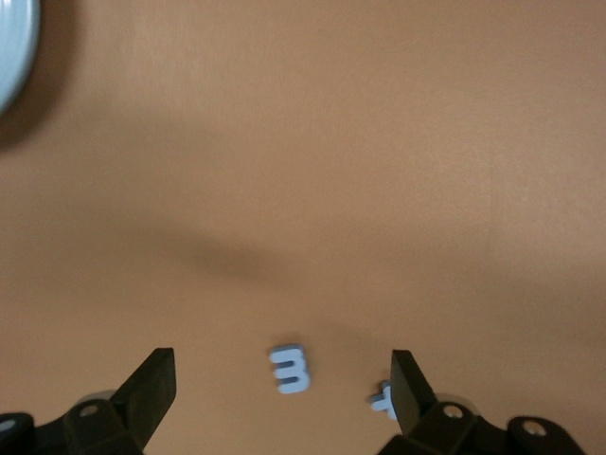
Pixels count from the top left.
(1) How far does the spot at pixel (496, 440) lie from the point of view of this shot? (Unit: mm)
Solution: 99 mm
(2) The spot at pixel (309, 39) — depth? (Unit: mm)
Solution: 233 mm
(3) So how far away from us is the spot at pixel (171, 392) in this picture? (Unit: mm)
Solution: 149 mm
